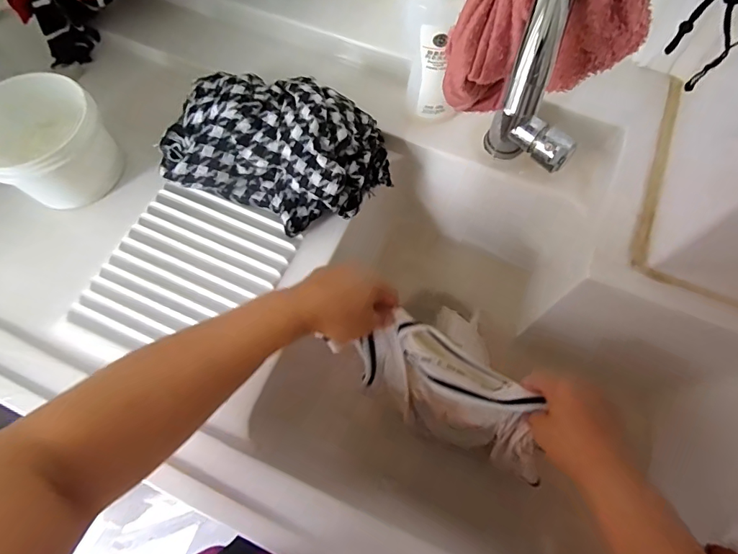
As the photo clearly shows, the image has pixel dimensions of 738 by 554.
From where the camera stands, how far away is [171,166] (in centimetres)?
52.0

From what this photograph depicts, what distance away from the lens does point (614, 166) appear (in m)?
0.494

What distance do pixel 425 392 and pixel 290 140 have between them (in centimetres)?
32.1

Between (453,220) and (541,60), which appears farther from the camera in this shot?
(453,220)

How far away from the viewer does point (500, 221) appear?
0.592 metres

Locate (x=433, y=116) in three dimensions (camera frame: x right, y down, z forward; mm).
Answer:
(78, -195, 544)

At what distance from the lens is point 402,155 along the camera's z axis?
1.858 feet

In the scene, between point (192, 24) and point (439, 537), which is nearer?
point (439, 537)

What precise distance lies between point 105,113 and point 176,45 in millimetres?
148

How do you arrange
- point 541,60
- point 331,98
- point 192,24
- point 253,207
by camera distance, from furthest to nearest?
point 192,24 → point 253,207 → point 331,98 → point 541,60

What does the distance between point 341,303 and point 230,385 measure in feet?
0.352

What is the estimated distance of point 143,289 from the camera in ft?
1.862

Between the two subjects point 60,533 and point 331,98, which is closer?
point 60,533

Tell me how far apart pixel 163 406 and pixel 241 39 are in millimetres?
516

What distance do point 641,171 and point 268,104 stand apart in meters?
0.409

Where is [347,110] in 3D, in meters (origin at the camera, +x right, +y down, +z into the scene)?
(-0.023, -0.185, 0.503)

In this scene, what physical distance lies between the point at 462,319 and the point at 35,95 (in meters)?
0.574

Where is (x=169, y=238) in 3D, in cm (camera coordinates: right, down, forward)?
(-23.8, -5.0, 57.7)

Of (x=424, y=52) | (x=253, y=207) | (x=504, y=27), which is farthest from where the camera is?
(x=253, y=207)

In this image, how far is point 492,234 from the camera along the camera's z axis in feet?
2.023

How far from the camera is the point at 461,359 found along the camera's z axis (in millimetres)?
482

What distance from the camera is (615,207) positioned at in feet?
1.573

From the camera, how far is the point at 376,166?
21.44 inches
